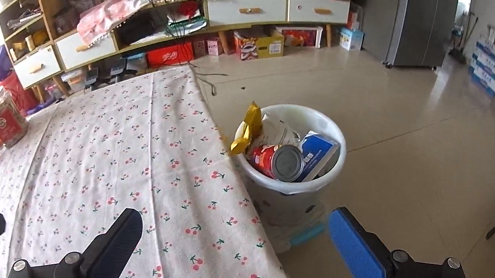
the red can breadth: 47 mm
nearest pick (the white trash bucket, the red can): the red can
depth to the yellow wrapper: 360 mm
